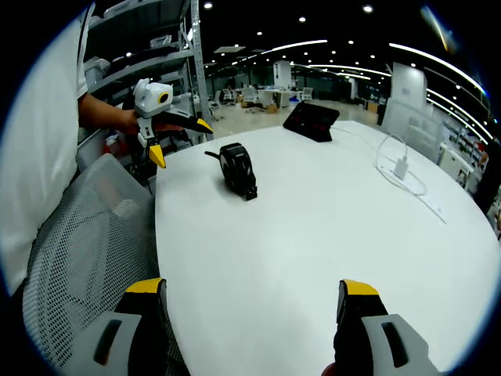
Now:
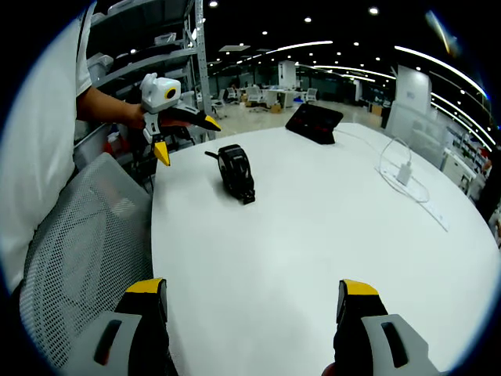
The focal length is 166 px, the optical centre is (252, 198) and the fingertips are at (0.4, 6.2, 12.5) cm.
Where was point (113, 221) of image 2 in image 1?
[116, 221]
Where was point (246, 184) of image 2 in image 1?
[248, 181]
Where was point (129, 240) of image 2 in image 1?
[132, 240]
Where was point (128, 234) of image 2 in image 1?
[131, 234]
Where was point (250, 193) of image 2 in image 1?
[252, 190]
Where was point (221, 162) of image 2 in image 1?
[223, 160]
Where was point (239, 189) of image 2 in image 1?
[241, 186]
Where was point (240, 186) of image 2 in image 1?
[242, 183]
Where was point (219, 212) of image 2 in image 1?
[221, 210]
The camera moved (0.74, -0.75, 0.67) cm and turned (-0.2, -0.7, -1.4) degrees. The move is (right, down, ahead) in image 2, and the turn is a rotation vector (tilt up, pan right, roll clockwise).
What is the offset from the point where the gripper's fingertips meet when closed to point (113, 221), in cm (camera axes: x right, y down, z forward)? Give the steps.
Same point in image 1: (116, 221)
Lens distortion: too large to triangulate
Depth by eye ≈ 20.9 cm
Right of the camera ≈ -23.8 cm
Down from the camera ≈ 3.8 cm
Offset = (right, down, depth) − fingertips = (-23.8, 3.8, 20.9) − (0.4, 6.2, 12.5) = (-24.2, -2.4, 8.4) cm
If I closed now, would that point be between the fingertips? no
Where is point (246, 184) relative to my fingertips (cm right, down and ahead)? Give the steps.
Same point in image 1: (248, 181)
Lens distortion: small
Corrected for the turn = (248, 181) rotated by (0.2, 0.7, 1.4) degrees = (250, 180)
Disparity in x = 250 − 246 = 4 px, too small to triangulate
Depth by eye ≈ 29.9 cm
Right of the camera = (x − centre x) × depth ÷ focal length = (246 − 252) × 29.9 ÷ 166 = -1.1 cm
Down from the camera = (y − centre y) × depth ÷ focal length = (184 − 198) × 29.9 ÷ 166 = -2.5 cm
Offset = (right, down, depth) − fingertips = (-1.1, -2.5, 29.9) − (0.4, 6.2, 12.5) = (-1.5, -8.7, 17.4) cm
If I closed now, would that point be between the fingertips? no
